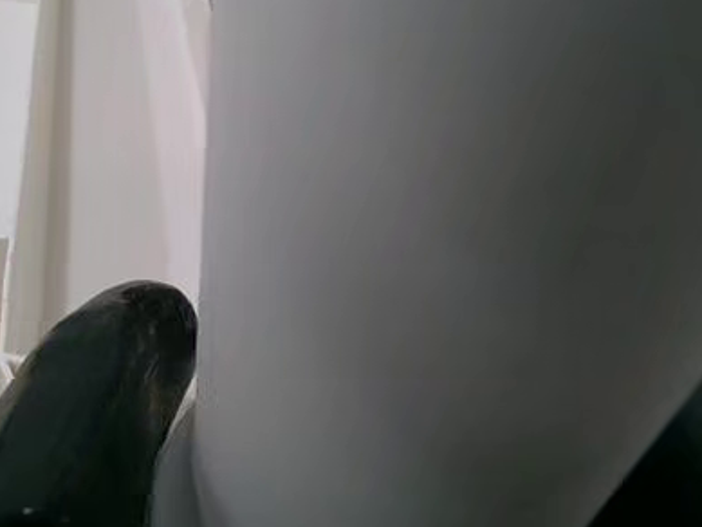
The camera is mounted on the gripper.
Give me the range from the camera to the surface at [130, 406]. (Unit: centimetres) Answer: 6.6
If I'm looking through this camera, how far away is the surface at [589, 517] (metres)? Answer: 0.064
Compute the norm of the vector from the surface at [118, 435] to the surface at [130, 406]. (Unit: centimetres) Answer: 0.3
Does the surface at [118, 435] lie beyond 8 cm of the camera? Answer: No
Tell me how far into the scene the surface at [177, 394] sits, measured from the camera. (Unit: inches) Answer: 3.2
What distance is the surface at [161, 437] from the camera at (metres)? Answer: 0.075
